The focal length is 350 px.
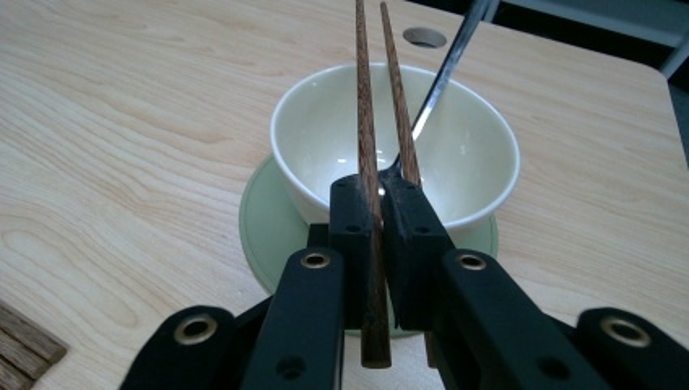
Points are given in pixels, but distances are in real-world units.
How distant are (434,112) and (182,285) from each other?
0.570 feet

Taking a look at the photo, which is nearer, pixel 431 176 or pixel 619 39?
pixel 431 176

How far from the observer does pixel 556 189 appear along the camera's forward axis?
253 millimetres

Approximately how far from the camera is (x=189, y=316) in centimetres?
6.0

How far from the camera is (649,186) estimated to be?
0.262 meters

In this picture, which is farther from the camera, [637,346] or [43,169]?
[43,169]

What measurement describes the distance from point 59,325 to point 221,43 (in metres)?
0.286

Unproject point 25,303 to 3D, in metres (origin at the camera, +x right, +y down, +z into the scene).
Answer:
(-0.159, 0.054, 0.175)

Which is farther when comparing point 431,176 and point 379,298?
point 431,176

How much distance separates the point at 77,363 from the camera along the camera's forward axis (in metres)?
0.159

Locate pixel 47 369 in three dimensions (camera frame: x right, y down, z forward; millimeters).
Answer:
(-132, 78, 157)

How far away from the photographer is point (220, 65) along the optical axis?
32.7 cm

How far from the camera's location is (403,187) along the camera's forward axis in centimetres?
9.6

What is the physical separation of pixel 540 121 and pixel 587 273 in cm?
14.9

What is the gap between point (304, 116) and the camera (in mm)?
198

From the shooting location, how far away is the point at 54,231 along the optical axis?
202 millimetres

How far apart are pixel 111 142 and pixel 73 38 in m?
0.174

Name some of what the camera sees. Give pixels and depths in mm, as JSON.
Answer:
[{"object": "chopsticks", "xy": [368, 153], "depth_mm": 112}, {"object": "saucer", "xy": [265, 223], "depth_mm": 211}, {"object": "spoon", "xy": [450, 62], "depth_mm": 204}, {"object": "cream bowl", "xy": [325, 138], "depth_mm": 219}]
